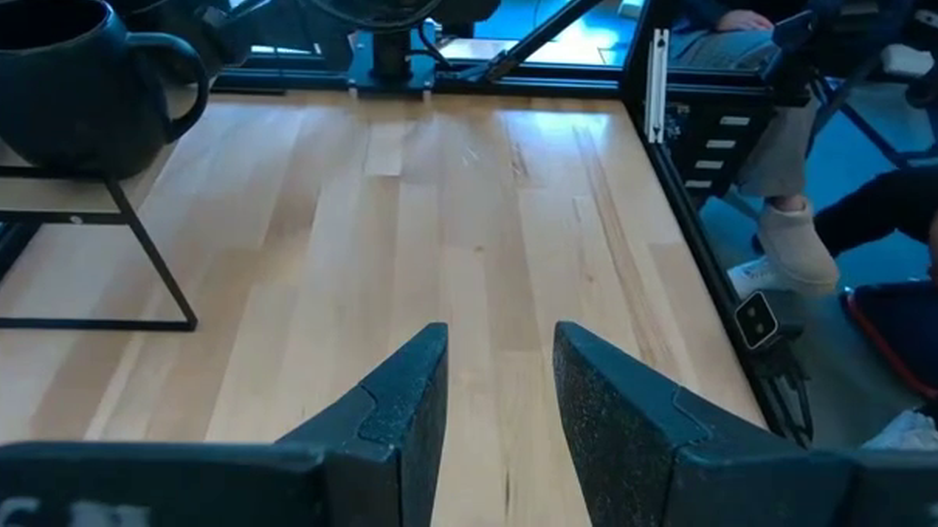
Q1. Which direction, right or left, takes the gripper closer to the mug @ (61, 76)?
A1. Left

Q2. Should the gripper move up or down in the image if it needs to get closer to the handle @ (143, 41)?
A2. Up

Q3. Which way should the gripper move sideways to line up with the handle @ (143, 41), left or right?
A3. Left

